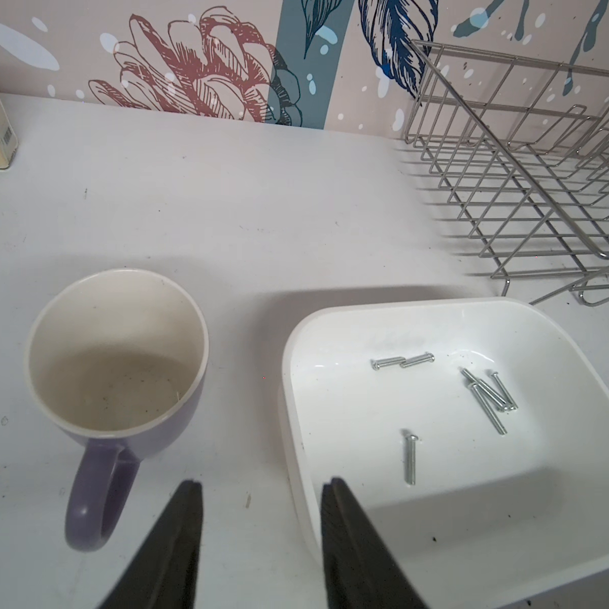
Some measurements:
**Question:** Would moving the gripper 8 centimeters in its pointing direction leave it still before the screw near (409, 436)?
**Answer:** yes

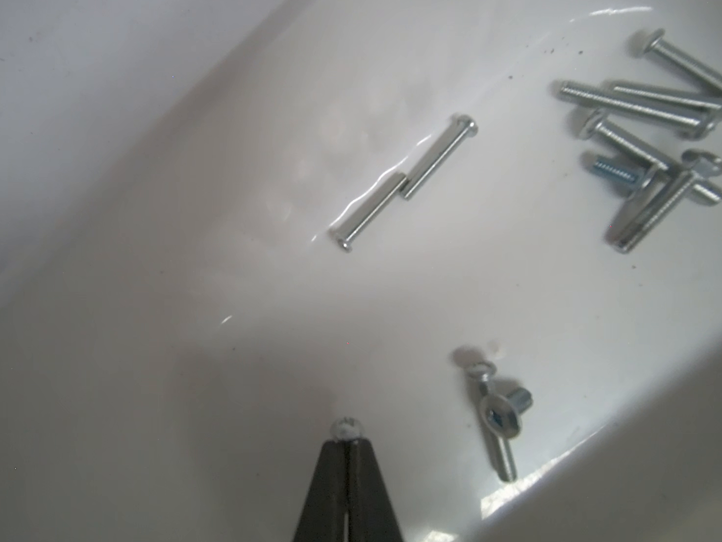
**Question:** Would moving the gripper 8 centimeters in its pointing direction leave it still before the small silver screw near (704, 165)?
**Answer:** no

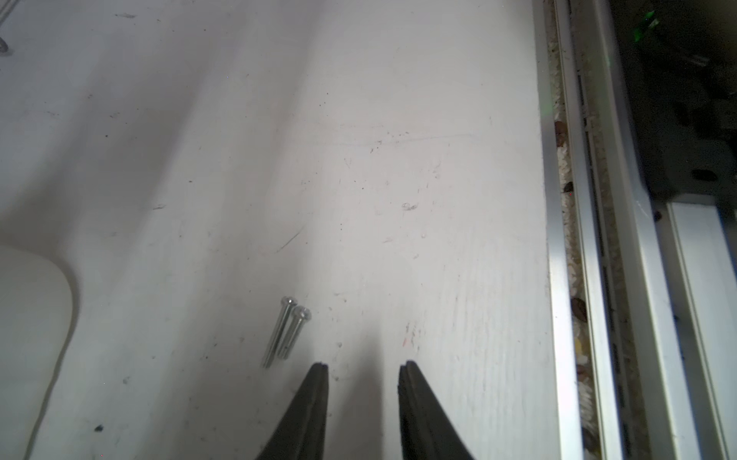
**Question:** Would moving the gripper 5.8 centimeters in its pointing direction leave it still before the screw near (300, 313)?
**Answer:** no

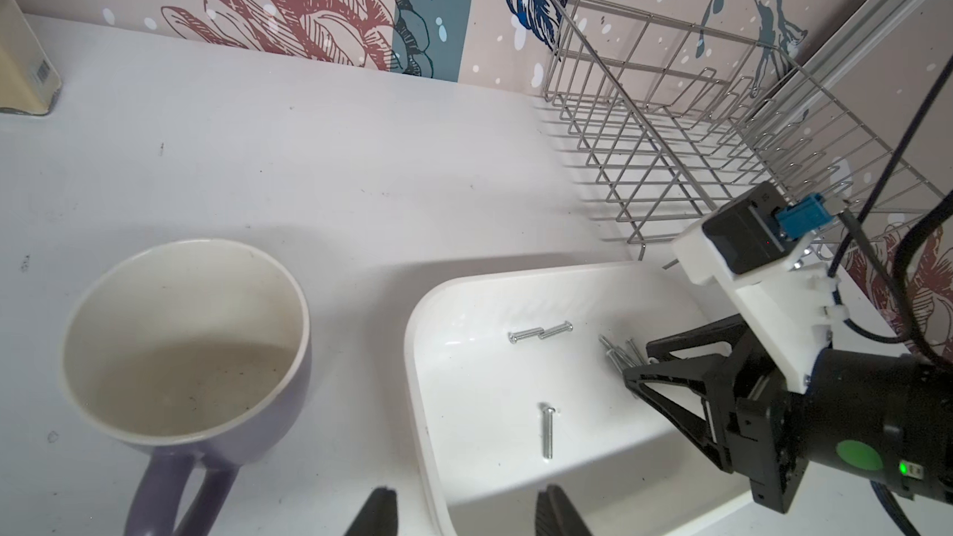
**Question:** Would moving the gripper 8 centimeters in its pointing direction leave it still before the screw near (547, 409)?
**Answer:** yes

